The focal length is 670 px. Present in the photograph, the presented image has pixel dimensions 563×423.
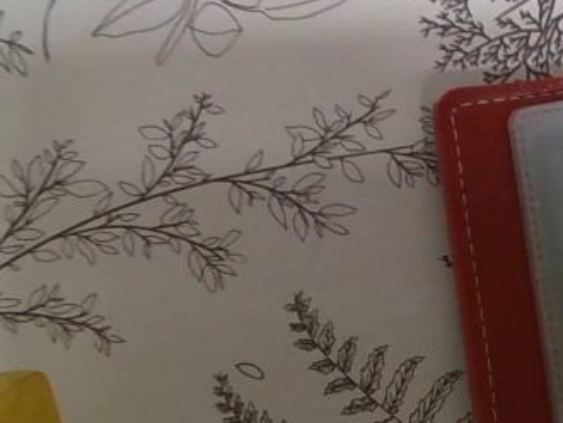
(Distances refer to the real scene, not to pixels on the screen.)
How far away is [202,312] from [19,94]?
5.1cm

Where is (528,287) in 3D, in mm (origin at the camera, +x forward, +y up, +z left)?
(117, -14, -44)

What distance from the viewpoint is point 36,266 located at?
12.6cm

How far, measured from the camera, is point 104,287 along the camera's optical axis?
0.13 metres

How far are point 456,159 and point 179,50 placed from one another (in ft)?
0.18

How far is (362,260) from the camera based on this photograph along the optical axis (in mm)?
123

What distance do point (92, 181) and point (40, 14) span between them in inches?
1.26

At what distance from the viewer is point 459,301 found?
0.391 feet

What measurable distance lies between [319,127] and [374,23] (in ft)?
0.07

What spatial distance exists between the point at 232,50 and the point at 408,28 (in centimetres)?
3.3

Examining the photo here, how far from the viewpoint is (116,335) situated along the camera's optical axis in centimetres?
12.6

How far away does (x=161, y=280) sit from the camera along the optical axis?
0.12 m

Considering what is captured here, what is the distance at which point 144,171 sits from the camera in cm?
12.5

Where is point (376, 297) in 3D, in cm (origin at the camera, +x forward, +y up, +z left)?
(12.4, -1.6, -1.8)

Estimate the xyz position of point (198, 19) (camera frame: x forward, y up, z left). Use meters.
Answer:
(0.123, 0.035, 0.015)

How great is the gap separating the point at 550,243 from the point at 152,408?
3.06 inches

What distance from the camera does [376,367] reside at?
0.12m

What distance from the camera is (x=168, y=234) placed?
125 mm
